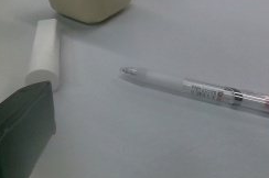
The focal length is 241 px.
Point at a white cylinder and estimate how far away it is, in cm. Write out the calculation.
Pixel: (43, 53)
Endpoints: (32, 50), (59, 55)
Size in pixels = √((59 − 32)² + (55 − 50)²) = 27 px
Real size ≈ 2.2 cm
Distance = focal length × real size / size in pixels = 241 × 2.2 / 27 = 19.6 cm
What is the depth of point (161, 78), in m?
0.192
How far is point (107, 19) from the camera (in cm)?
27.6
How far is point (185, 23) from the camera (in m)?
0.266
